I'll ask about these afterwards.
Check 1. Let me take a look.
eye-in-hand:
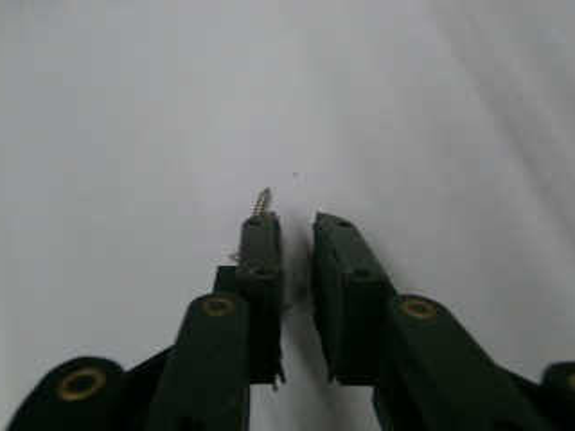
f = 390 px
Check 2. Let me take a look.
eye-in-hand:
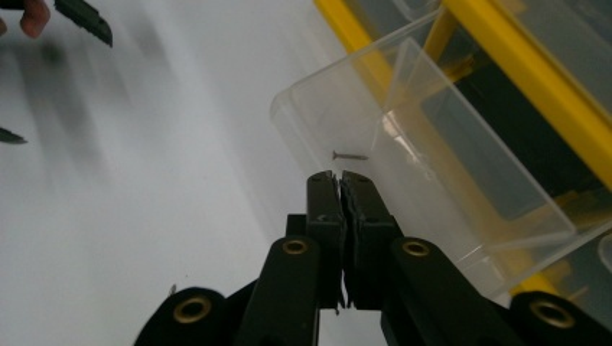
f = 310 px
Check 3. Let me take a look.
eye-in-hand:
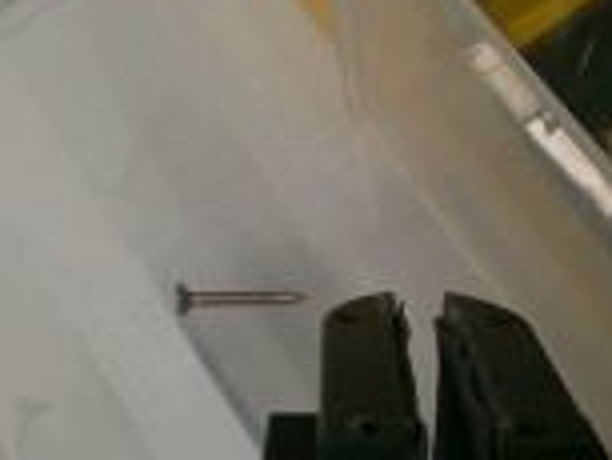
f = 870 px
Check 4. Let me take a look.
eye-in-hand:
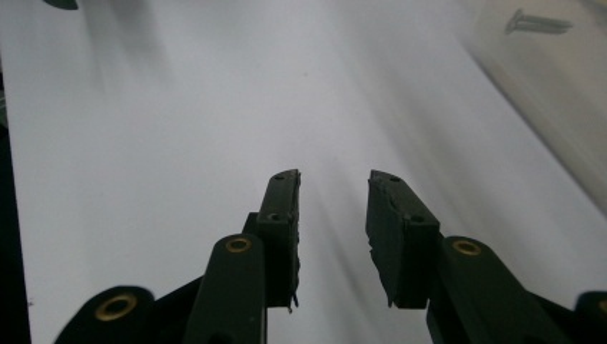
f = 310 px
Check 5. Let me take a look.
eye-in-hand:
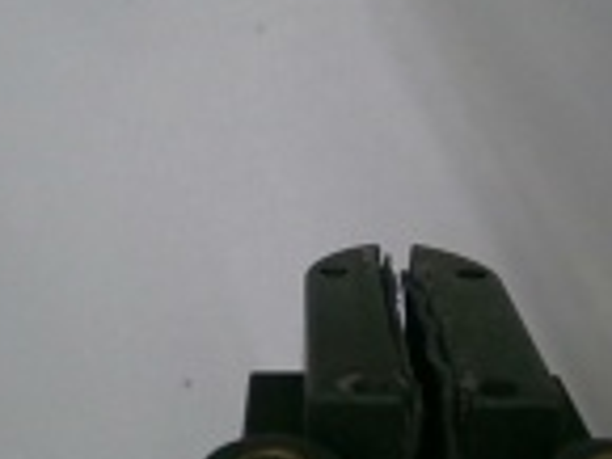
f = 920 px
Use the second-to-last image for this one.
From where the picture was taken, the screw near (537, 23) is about 16.8 centimeters away.
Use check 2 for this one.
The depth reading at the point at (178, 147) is 25.3 centimeters.
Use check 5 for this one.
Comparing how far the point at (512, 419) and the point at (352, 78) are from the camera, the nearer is the point at (512, 419).
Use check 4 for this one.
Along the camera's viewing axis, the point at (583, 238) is 13.3 centimeters out.
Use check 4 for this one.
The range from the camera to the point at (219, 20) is 19.5 centimeters.
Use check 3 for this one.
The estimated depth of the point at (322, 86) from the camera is 18.3 centimeters.
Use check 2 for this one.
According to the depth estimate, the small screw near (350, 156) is 24.2 centimeters from the camera.
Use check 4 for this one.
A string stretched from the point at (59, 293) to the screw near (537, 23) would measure 28.5 centimeters.
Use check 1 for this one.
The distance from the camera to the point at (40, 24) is 14.2 centimeters.
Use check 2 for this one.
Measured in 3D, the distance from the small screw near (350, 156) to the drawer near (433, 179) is 6.4 centimeters.
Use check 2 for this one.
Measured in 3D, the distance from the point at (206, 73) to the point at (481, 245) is 25.6 centimeters.
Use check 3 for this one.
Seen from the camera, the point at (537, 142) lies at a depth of 10.5 centimeters.
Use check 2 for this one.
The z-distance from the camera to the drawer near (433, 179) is 23.3 centimeters.
